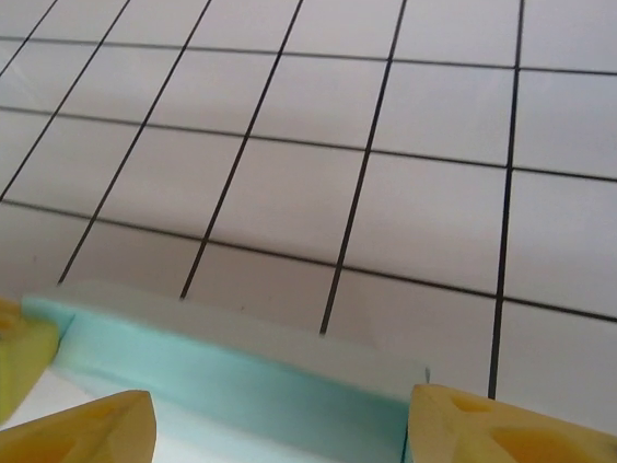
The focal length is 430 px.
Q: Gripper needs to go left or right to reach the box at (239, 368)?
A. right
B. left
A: B
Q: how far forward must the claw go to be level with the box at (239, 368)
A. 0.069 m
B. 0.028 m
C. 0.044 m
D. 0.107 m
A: C
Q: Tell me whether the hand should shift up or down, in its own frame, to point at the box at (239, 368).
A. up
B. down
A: B
